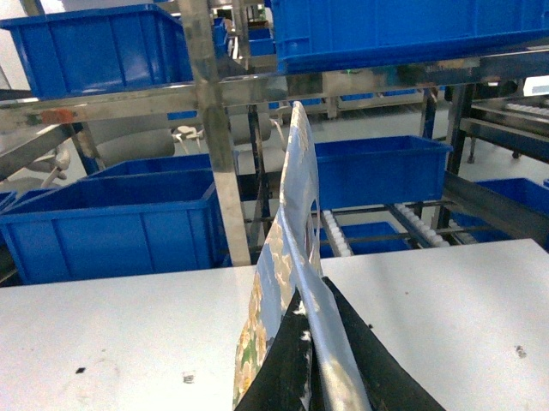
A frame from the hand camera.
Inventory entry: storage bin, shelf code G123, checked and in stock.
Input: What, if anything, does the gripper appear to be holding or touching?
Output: It appears to be holding a thin, shiny item with pale, blue and tan patches.
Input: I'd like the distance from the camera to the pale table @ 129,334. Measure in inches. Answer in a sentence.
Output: The distance between the lens and the pale table @ 129,334 is 22.0in.
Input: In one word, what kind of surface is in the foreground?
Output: Table
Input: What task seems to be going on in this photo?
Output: A gripper seems to be handling a thin, shiny item above a work surface.
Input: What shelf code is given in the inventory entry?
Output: G123
